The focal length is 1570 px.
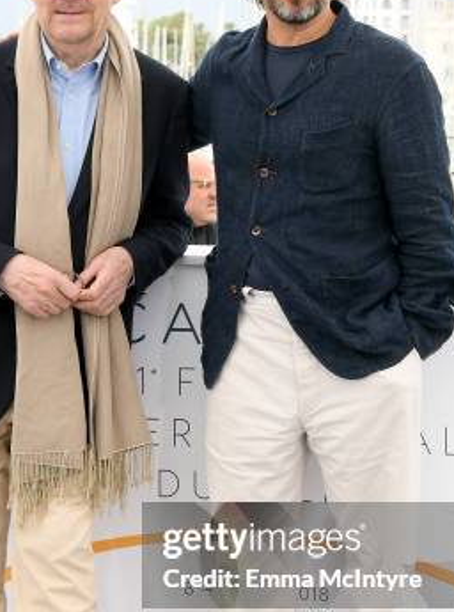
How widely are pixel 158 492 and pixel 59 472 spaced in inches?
14.1

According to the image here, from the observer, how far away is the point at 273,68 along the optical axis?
10.4 ft

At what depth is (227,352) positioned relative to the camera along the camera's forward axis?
10.5 feet

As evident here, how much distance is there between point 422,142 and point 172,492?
96cm

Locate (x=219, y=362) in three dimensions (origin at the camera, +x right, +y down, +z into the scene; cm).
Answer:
(-2, 12, 321)

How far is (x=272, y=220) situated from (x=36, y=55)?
0.57 meters

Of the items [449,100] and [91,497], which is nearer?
[91,497]

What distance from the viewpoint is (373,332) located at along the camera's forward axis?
10.1 feet

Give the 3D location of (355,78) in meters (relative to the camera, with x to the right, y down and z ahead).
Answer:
(0.25, -0.44, 3.08)

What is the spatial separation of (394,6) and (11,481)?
35.0 ft

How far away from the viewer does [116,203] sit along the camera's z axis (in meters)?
3.15

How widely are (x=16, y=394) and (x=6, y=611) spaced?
0.61 metres

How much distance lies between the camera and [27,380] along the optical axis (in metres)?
3.09

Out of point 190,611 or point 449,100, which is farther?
point 449,100

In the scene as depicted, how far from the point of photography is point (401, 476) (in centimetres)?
316

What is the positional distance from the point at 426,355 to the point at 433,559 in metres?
0.49

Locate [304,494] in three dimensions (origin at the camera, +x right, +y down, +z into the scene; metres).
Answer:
(0.17, 0.41, 3.39)

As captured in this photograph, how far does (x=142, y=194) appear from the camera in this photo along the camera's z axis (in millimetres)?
3252

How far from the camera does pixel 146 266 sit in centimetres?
321

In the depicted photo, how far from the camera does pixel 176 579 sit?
11.4ft
